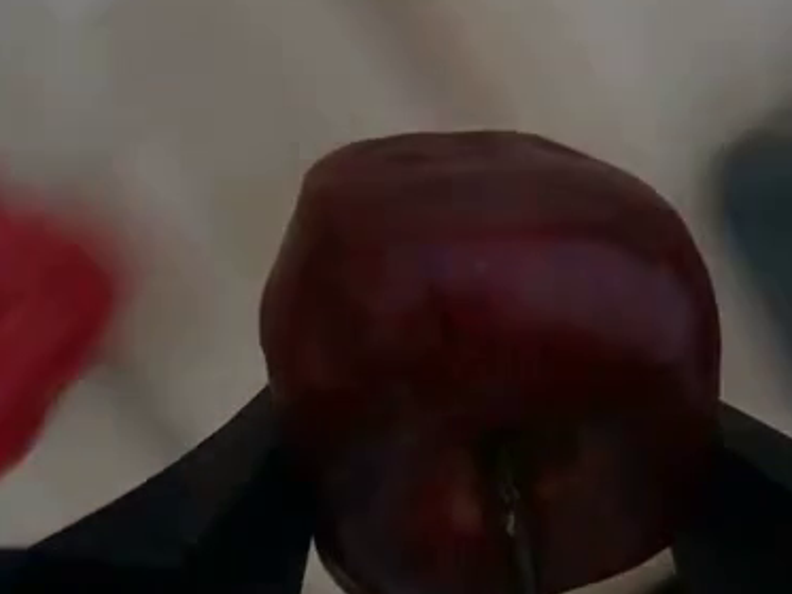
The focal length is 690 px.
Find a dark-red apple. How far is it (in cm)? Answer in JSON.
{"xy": [493, 332], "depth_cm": 6.9}
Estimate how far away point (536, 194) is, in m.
0.073
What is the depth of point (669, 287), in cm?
7.3
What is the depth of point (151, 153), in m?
0.210
